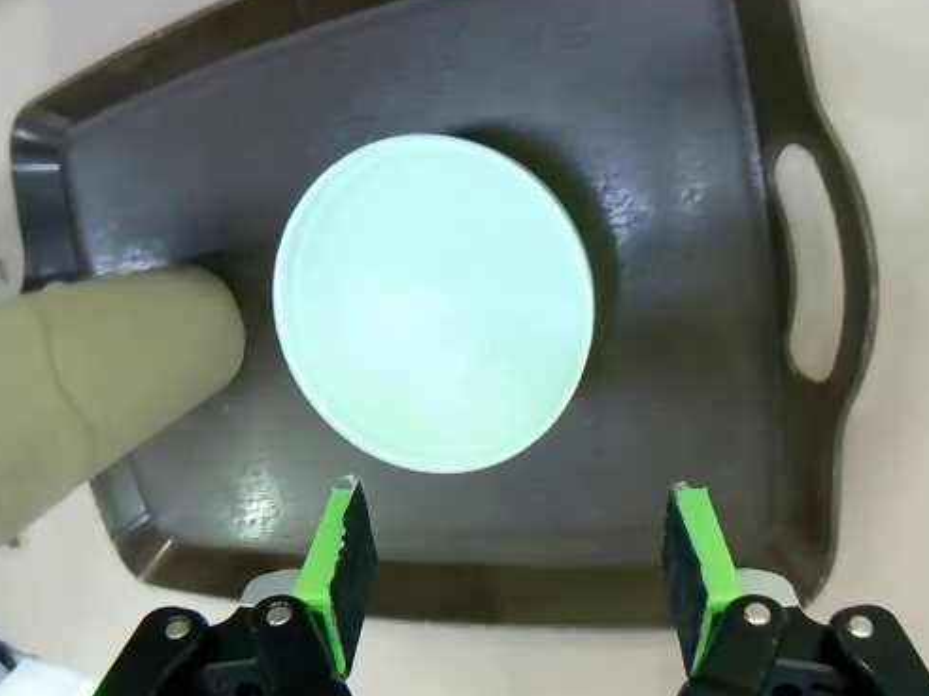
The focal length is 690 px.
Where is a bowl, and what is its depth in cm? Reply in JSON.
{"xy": [433, 323], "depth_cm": 27.0}
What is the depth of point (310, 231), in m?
0.232
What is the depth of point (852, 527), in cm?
26.1
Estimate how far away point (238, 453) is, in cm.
33.6
